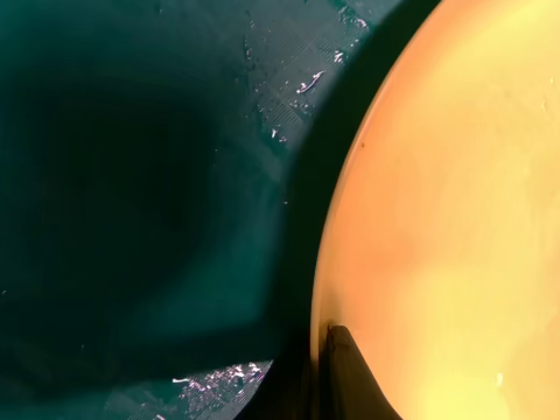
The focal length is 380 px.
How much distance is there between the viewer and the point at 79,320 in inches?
3.48

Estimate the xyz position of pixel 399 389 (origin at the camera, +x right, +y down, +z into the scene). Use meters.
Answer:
(0.034, 0.051, 0.104)

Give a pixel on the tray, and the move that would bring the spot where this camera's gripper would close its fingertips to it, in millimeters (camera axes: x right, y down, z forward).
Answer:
(107, 175), offset (-45, -41, -12)

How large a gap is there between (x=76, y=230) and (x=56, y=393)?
0.129 feet

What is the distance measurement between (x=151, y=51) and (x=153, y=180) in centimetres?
2.6

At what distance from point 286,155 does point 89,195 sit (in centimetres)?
4.2

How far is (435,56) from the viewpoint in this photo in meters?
0.09

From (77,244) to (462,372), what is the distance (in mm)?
109

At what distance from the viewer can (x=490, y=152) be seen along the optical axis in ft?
0.31

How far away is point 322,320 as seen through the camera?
0.09 meters

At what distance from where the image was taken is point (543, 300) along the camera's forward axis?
10.9 centimetres

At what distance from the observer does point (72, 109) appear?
7.9 centimetres

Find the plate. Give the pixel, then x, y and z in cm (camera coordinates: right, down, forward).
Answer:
(504, 222), at (6.4, 0.3, 10.1)

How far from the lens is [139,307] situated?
0.295 feet

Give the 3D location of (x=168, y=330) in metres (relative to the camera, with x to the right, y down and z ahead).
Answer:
(-0.026, 0.029, 0.093)

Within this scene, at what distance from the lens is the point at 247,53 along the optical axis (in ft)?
0.27

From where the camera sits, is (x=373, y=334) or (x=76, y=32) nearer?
(x=76, y=32)
